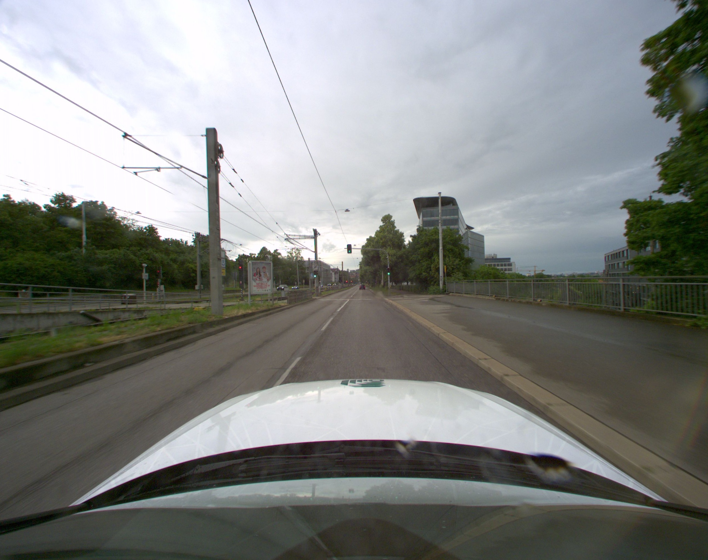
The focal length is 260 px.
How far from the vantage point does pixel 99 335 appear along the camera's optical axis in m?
5.61

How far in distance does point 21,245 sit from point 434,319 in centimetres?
5214

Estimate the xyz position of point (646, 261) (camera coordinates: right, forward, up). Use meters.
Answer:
(10.45, 9.61, 0.61)

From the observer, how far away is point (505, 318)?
9569 millimetres

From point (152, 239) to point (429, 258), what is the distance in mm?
53039

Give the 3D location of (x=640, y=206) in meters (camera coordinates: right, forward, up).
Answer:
(11.56, 10.88, 2.89)

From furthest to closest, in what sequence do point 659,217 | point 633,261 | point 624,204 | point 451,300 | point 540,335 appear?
point 451,300, point 624,204, point 633,261, point 659,217, point 540,335

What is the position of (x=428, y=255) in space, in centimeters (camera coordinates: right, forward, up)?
(861, 3300, 279)

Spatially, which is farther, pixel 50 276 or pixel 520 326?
pixel 50 276

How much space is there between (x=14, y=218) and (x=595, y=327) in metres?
58.5

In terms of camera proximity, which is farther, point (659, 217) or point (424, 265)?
point (424, 265)

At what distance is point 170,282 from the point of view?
44.1m

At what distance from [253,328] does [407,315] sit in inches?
250

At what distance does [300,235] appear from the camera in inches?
1246

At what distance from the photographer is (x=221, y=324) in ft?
30.3

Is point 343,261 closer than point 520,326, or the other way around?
point 520,326

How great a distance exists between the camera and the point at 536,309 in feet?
38.1

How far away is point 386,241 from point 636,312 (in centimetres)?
2900

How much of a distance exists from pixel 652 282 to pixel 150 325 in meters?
16.2

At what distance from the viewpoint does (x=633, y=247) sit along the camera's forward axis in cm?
1119

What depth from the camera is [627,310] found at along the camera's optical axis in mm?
10654

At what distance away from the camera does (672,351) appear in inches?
198

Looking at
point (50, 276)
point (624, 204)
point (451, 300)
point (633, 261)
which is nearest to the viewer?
point (633, 261)
